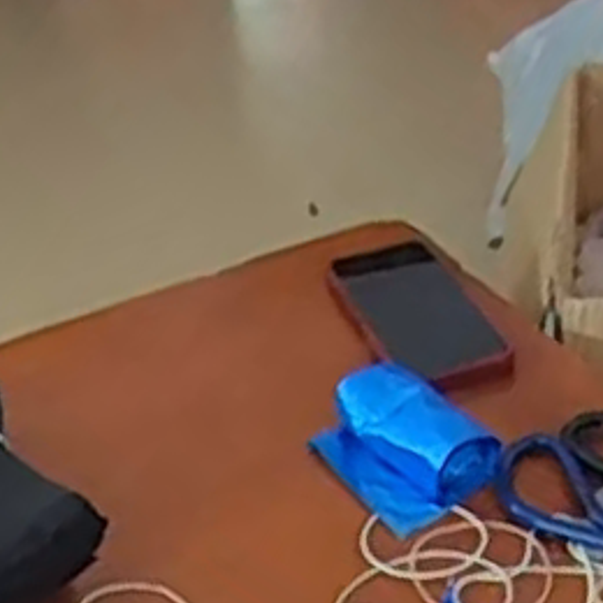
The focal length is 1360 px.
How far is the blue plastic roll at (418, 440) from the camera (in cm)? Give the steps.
Edges: (337, 383), (465, 501)
Real span ≈ 10.1 cm
Apparent span = sqrt((465 - 337)^2 + (501 - 383)^2) = 174 px
Distance from the camera = focal length * real span / apparent span = 1360 * 10.1 / 174 = 78.9 cm
